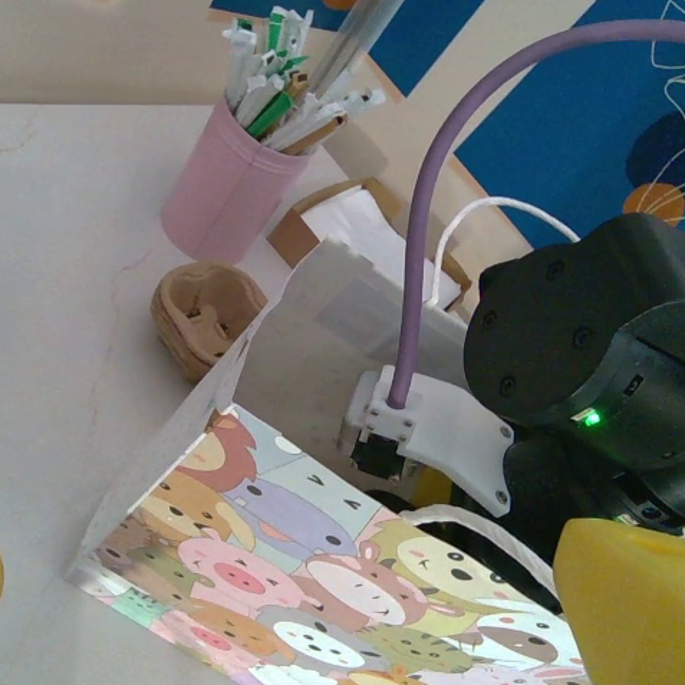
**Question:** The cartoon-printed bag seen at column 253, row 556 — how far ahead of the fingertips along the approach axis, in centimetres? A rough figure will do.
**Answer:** 12 centimetres

